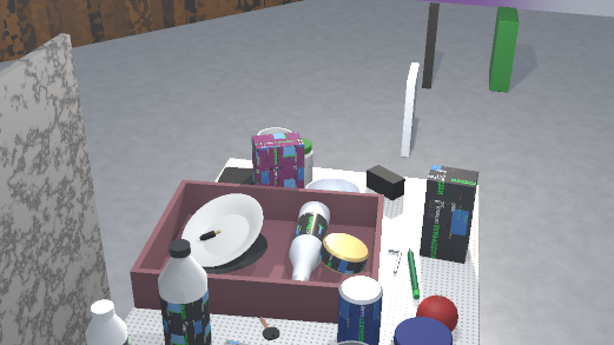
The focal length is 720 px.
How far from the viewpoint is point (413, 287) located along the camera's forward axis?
4.126 feet

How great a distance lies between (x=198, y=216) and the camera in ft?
4.405

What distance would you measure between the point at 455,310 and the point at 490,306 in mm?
1320

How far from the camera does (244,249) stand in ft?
4.096

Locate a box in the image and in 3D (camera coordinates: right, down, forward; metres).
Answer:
[448,213], at (0.256, 0.075, 1.294)

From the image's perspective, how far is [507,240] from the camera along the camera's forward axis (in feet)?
8.934

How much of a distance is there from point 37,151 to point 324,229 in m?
0.649

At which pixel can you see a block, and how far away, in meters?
(385, 183), 1.525 meters

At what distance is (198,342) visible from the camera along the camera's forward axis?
110.2cm

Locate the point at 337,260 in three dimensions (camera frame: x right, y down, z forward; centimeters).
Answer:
(5.3, 15.1, 123.4)

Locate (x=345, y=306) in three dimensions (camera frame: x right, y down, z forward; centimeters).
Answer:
(5.8, 19.9, 106.7)

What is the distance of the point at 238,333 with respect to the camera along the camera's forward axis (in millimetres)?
1173

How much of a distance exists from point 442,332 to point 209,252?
46.9 cm

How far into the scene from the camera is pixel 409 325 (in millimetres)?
1020

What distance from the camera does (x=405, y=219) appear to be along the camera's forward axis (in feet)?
4.811
